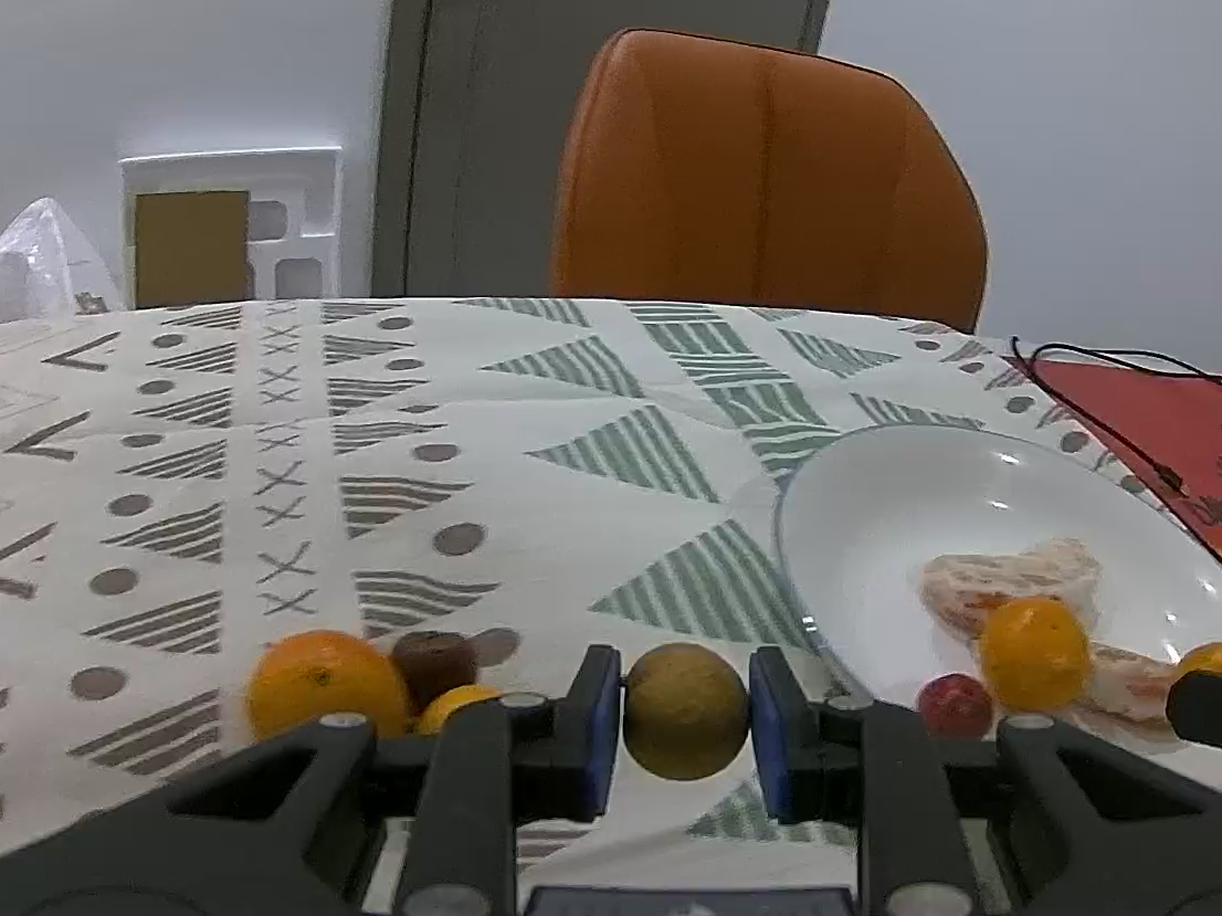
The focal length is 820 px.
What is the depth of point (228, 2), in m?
1.171
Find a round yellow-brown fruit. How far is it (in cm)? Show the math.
Pixel: (683, 693)
Opposite edges: (685, 643), (685, 779)
Apparent size = 779 - 643 = 136 px
True size: about 2.3 cm
Distance from the camera = focal length * true size / apparent size = 820 * 2.3 / 136 = 13.9 cm
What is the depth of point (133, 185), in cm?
125.5
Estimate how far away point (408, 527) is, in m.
0.281
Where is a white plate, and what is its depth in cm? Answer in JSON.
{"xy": [885, 498], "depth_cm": 32.5}
